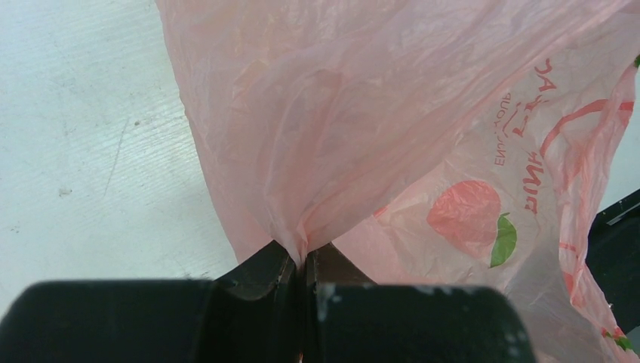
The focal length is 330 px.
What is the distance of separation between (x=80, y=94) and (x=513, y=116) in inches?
13.27

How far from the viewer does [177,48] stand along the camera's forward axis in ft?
0.80

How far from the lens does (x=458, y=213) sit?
0.30 metres

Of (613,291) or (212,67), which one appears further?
(613,291)

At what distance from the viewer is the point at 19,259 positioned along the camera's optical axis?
0.773 ft

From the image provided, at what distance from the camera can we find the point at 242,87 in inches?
8.82

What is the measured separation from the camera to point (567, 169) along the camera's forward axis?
0.776ft

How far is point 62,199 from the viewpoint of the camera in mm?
238

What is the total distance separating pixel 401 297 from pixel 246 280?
0.05 metres

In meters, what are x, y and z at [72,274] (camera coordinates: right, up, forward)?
(-0.187, -0.068, 0.245)

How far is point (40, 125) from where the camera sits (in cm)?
23.1

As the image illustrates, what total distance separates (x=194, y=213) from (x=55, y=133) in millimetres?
112

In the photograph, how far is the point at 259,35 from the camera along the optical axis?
9.14 inches

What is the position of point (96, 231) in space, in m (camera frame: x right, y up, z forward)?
(-0.169, -0.035, 0.246)

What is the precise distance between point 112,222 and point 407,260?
0.25m

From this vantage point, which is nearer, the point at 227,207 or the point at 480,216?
the point at 227,207

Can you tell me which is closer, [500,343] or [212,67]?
[500,343]
